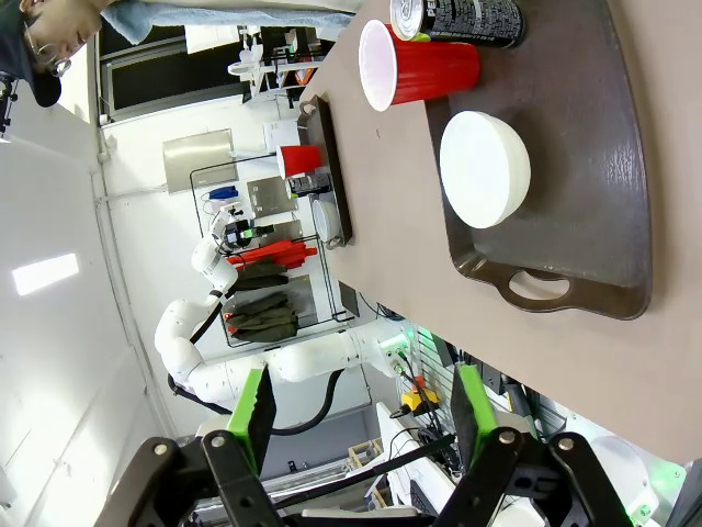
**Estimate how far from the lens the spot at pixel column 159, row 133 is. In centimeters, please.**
383

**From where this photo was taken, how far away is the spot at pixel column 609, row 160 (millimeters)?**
263

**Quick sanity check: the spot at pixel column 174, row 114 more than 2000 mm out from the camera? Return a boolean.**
true

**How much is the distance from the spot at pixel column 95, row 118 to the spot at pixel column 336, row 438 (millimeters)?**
4833

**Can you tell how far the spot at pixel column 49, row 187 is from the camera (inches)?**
102

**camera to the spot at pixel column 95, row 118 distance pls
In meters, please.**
3.54

